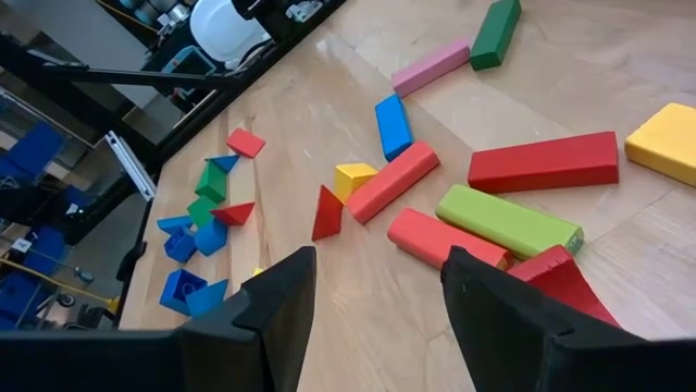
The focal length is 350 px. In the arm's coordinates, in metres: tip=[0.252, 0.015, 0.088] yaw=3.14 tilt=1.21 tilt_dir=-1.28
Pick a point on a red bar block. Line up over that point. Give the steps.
Red bar block: at (573, 161)
Where the gripper would land: (502, 355)
Gap right in the picture ≈ 0.068 m
Gap up in the picture ≈ 0.083 m
Picture right, in the arm's axes = (cos(yaw), sin(yaw)) = (cos(3.14), sin(3.14)) = (-1.000, 0.002)
Picture up, in the arm's axes = (-sin(yaw), cos(yaw)) = (-0.002, -1.000)
Move = gap right · picture right + gap up · picture up = 0.068 · (-1.000, 0.002) + 0.083 · (-0.002, -1.000) = (-0.068, -0.083) m
Goal = tip + move = (0.252, 0.015) + (-0.068, -0.083) = (0.184, -0.068) m
Distance to move = √((-0.068)² + (-0.083)²) = 0.107 m
Lined up already (within 0.02 m)? 0.107 ≥ 0.02, so no
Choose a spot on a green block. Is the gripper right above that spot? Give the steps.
Green block: at (518, 228)
Where the gripper would land: (502, 355)
Gap right in the picture ≈ 0.030 m
Gap up in the picture ≈ 0.055 m
Picture right, in the arm's axes = (cos(yaw), sin(yaw)) = (cos(3.14), sin(3.14)) = (-1.000, 0.002)
Picture up, in the arm's axes = (-sin(yaw), cos(yaw)) = (-0.002, -1.000)
Move = gap right · picture right + gap up · picture up = 0.030 · (-1.000, 0.002) + 0.055 · (-0.002, -1.000) = (-0.030, -0.055) m
Goal = tip + move = (0.252, 0.015) + (-0.030, -0.055) = (0.222, -0.040) m
Distance to move = √((-0.030)² + (-0.055)²) = 0.063 m
Lined up (within 0.02 m)? 0.063 ≥ 0.02, so no
